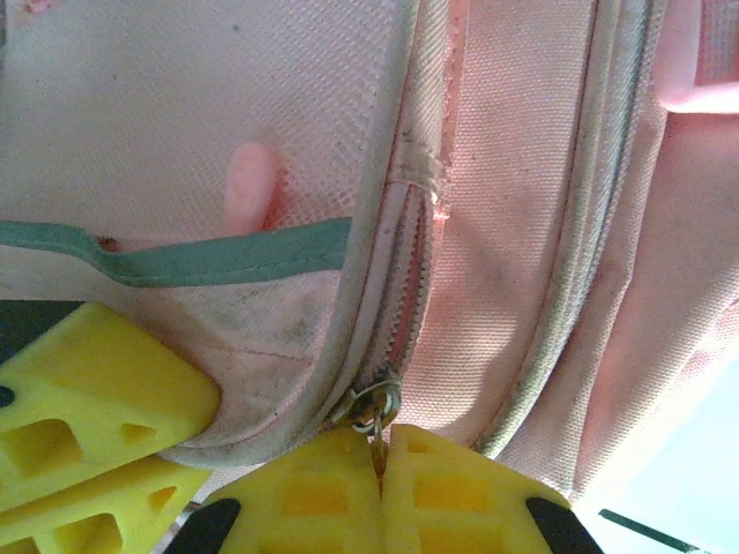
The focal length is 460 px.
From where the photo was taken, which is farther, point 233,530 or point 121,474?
point 121,474

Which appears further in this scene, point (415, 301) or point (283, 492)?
point (415, 301)

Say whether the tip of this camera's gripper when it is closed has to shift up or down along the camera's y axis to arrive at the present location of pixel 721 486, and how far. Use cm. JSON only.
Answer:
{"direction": "down", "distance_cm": 3.7}

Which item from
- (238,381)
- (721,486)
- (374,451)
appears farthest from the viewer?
(721,486)

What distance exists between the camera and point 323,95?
0.10 m

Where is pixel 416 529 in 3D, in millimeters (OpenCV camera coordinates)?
(6, 31, 57)

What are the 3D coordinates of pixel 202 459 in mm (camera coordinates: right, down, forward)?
(-35, 38, 96)

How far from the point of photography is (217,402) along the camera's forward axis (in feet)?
0.33

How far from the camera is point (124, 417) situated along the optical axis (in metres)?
0.09

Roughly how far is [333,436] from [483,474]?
0.03 m

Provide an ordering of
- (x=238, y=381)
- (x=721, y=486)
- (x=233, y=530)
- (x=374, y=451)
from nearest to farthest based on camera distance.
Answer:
(x=233, y=530)
(x=374, y=451)
(x=238, y=381)
(x=721, y=486)

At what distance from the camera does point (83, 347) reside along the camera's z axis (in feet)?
0.29

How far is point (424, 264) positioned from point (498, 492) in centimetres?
4.1

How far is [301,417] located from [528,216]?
0.07m

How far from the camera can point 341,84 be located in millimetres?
100

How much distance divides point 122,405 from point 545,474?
0.328 ft

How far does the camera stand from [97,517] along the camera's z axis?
9.9cm

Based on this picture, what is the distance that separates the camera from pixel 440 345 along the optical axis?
0.11m

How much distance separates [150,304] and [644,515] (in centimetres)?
18.7

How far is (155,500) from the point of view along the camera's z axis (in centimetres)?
10.1

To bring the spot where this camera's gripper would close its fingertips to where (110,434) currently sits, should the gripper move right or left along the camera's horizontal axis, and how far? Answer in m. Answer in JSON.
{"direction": "left", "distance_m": 0.050}

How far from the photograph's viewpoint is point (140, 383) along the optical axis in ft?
0.30

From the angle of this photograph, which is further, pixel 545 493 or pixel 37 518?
pixel 37 518

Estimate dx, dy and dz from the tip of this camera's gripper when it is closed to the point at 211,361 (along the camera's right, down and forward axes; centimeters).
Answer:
(-3.9, -1.6, 1.3)

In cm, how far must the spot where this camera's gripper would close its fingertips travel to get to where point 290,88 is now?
8.3

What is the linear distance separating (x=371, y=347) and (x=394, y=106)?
46mm

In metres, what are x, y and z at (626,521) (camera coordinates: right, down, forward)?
(0.098, 0.091, 0.172)
